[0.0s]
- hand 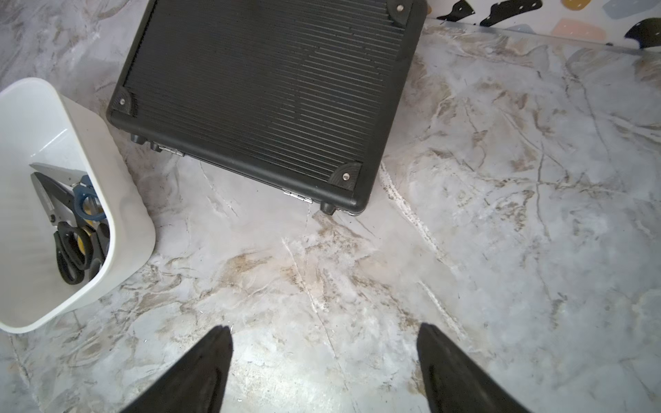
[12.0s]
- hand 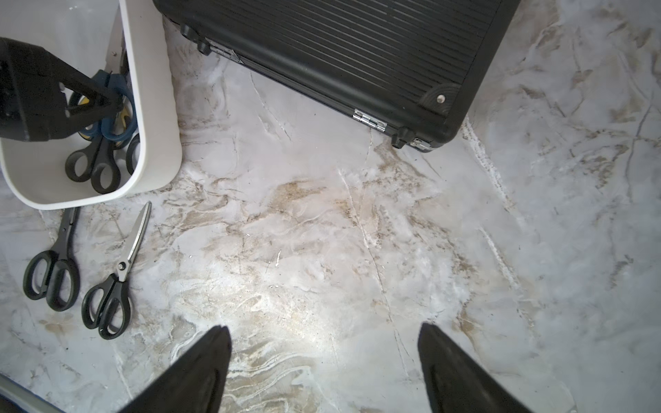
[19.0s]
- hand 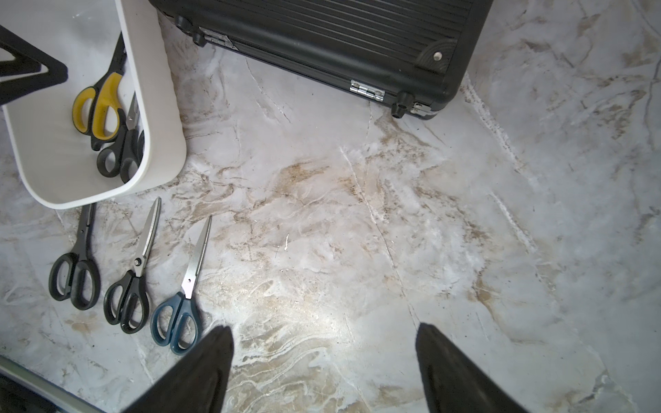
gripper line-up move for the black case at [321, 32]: 0.01 m left and 0.12 m up
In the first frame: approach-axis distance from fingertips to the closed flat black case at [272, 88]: 0.19 m
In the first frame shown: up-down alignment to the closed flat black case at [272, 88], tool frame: 0.08 m up
